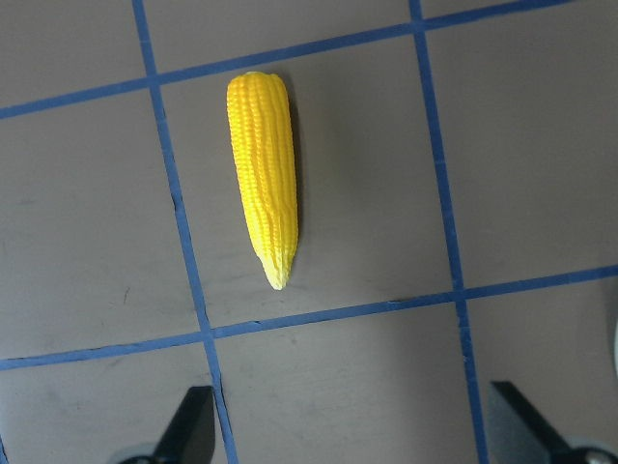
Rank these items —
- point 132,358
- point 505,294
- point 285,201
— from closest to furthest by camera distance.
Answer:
point 285,201 → point 505,294 → point 132,358

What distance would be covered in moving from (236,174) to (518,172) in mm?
251

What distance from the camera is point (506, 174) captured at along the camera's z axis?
39.2 cm

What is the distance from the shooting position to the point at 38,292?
43.4cm

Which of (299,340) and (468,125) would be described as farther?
(299,340)

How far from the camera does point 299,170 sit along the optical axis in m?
0.405

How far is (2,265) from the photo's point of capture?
43.4 cm

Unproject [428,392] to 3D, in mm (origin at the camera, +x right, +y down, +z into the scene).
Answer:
(108, 152, 420)

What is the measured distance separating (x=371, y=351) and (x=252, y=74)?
0.267 m

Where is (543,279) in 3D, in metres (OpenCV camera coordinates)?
(0.206, 0.044, 0.401)

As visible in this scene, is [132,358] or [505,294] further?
[132,358]

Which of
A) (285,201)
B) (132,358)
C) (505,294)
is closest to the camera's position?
(285,201)

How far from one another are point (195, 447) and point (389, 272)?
305mm

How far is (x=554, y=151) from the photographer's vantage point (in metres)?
0.387

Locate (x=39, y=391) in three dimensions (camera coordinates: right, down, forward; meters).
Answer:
(-0.275, 0.161, 0.447)

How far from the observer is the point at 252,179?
0.364 meters

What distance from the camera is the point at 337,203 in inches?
16.00

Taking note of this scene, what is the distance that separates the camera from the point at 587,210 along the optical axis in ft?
1.284

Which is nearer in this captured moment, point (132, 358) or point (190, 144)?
point (190, 144)

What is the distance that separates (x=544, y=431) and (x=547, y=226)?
32.4 cm

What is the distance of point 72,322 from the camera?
17.16 inches

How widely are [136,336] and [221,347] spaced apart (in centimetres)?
8.4

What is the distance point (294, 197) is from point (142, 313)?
19.0 cm
